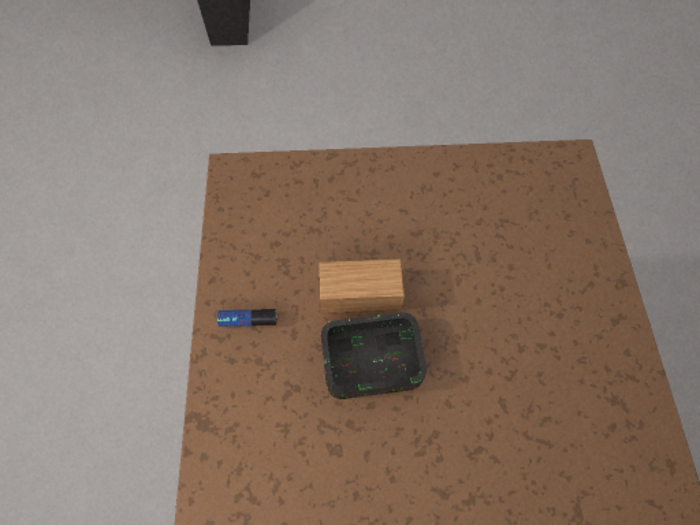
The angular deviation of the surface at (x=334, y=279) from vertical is 90 degrees.
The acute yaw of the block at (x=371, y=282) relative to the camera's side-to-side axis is 2 degrees.
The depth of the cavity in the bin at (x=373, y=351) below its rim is 2.2 centimeters.
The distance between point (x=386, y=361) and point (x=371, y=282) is 8.8 centimeters.
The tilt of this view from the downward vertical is 26 degrees.
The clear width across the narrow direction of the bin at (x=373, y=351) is 6.5 centimeters.
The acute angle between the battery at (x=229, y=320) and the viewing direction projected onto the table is 89 degrees.
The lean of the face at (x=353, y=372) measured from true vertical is 90 degrees.
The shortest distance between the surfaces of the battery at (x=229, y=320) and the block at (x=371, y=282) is 5.0 centimeters.
